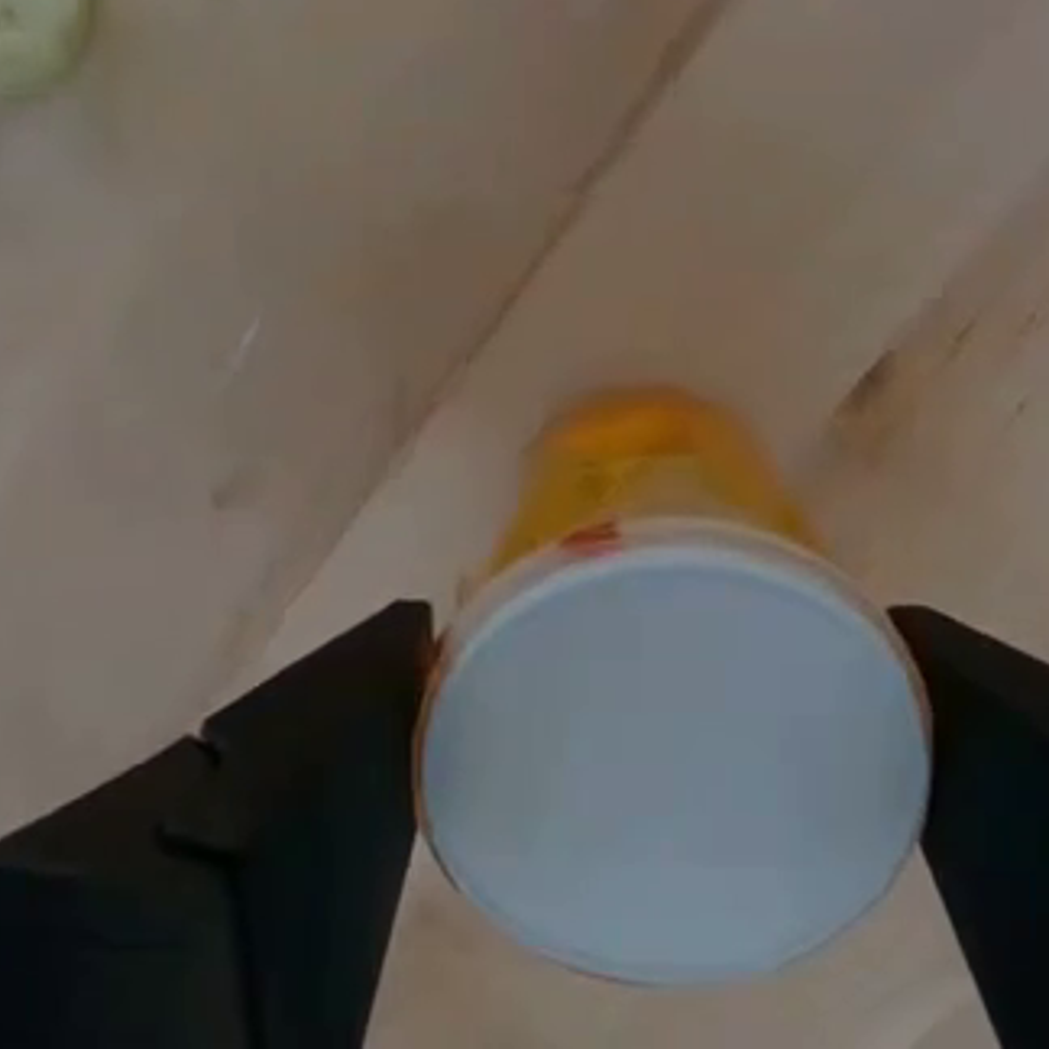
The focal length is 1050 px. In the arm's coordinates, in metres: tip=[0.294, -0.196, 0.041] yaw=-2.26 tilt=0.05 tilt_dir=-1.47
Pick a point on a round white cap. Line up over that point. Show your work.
Round white cap: pixel (665, 733)
Where the gripper would land: (674, 659)
Error right in the picture: about -0.002 m
Error up in the picture: about 0.001 m
Picture right, in the arm's axes = (cos(yaw), sin(yaw)) = (cos(-2.26), sin(-2.26)) = (-0.636, -0.772)
Picture up, in the arm's axes = (-sin(yaw), cos(yaw)) = (0.772, -0.636)
Move = error right * picture right + error up * picture up = -0.002 * (-0.636, -0.772) + 0.001 * (0.772, -0.636) = (0.002, 0.001) m
Target = tip + move = (0.294, -0.196) + (0.002, 0.001) = (0.296, -0.195) m
Distance to move = sqrt(0.002^2 + 0.001^2) = 0.002 m
Already lined up (within 0.02 m)? 0.002 < 0.02, so yes
